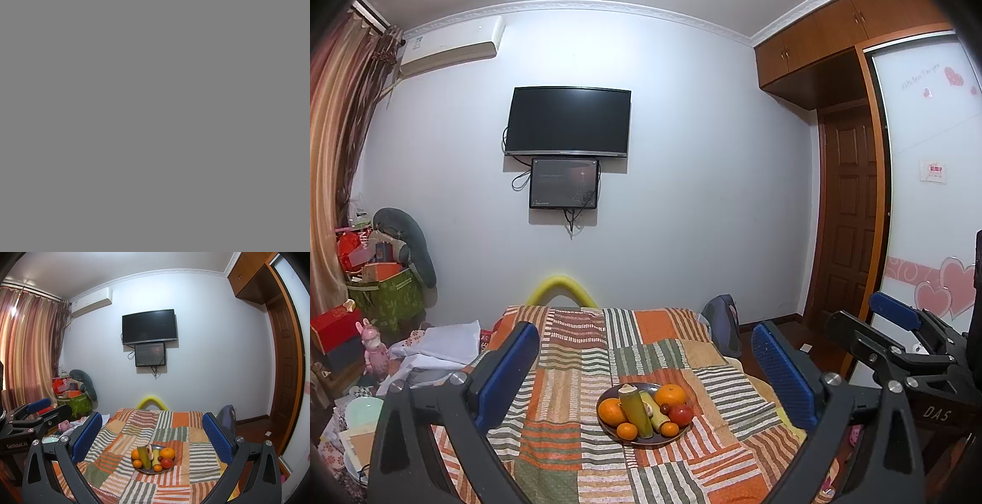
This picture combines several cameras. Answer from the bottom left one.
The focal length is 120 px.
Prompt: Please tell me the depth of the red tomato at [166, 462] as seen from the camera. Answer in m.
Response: 0.384

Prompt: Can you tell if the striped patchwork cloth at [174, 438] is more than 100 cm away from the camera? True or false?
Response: False

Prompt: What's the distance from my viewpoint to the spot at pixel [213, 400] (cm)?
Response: 150.0

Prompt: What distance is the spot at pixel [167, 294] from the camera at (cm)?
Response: 140.6

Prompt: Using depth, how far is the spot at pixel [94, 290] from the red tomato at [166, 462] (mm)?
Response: 2527

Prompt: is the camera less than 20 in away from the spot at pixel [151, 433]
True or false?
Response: False

